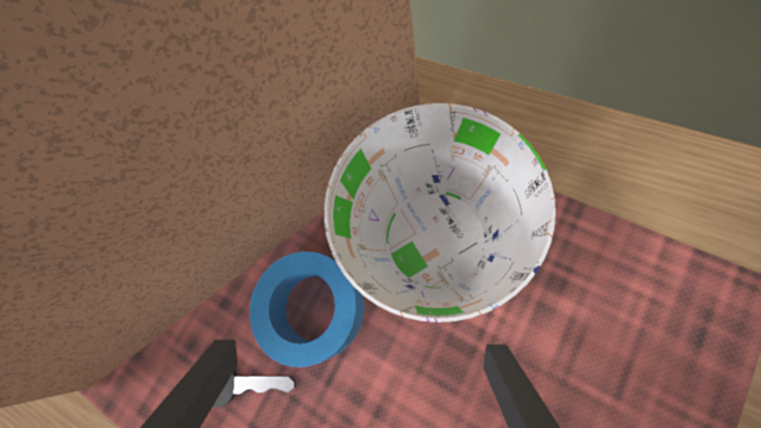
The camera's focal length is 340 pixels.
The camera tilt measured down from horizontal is 72 degrees.
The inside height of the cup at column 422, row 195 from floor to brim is 6.0cm.
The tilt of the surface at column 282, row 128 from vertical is 0 degrees.
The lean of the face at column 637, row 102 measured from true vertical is 0 degrees.
